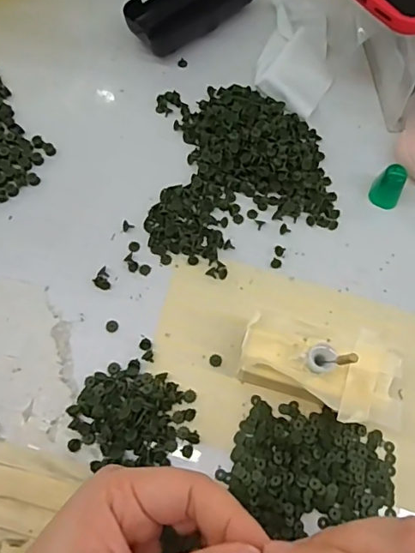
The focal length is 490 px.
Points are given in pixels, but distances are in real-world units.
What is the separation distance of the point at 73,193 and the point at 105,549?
21.8 centimetres

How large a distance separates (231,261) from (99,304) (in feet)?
0.285

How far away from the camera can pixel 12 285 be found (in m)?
0.315

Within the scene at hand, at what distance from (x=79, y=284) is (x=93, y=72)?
6.69 inches

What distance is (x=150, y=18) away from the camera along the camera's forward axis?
377mm

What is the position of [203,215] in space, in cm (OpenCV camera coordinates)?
(-0.2, -4.1, 32.7)

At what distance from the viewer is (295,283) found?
31.2 centimetres

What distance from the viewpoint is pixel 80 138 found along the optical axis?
350 millimetres

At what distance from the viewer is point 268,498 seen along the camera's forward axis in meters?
0.265

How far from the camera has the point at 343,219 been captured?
326 millimetres

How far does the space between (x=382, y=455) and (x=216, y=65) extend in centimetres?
29.5

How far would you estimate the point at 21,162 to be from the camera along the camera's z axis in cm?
34.2

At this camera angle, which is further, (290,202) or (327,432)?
(290,202)

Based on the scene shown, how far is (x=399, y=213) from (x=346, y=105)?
9.8 cm

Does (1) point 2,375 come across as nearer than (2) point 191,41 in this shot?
Yes

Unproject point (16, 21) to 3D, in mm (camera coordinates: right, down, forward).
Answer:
(-151, -203, 389)

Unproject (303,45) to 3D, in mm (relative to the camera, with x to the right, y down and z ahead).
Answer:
(74, -178, 366)

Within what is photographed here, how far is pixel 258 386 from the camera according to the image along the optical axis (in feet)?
0.950

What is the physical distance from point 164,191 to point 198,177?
0.084 ft

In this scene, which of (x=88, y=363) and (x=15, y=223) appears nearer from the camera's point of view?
(x=88, y=363)

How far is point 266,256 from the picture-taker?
1.042 feet

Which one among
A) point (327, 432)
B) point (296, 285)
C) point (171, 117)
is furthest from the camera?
point (171, 117)

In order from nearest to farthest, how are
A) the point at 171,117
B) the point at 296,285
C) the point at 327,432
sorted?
the point at 327,432 → the point at 296,285 → the point at 171,117
